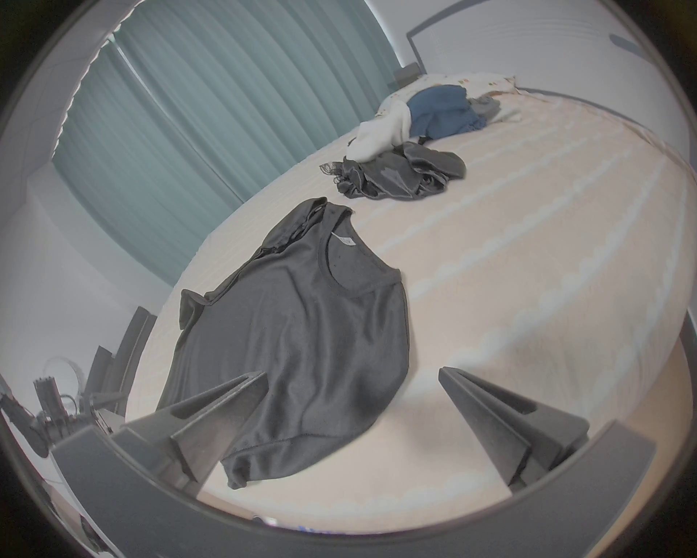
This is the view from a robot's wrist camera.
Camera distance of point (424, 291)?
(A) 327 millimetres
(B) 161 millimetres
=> B
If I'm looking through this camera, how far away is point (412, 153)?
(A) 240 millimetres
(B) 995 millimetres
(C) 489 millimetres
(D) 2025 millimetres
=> A
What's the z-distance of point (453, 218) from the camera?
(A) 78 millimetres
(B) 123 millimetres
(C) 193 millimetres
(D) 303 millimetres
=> C
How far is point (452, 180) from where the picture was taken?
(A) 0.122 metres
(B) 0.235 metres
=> B
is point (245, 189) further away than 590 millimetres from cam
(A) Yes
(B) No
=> A
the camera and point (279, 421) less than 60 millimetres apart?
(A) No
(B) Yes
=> A
